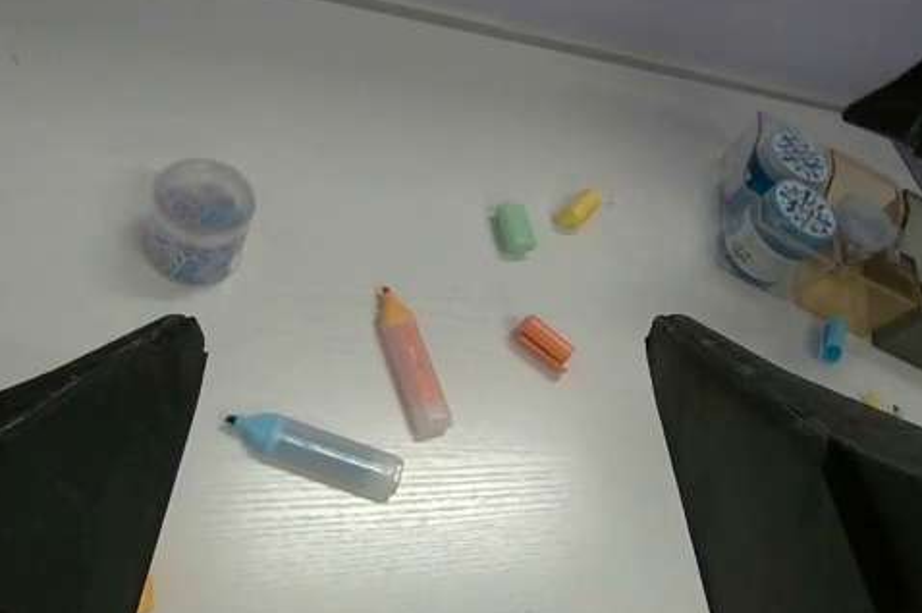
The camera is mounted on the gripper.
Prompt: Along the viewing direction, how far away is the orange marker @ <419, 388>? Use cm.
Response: 45.9

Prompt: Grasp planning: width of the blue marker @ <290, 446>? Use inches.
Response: 1.0

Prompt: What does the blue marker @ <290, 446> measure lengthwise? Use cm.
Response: 9.9

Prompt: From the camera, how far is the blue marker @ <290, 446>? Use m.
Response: 0.409

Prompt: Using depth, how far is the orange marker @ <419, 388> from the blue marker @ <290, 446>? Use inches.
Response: 3.4

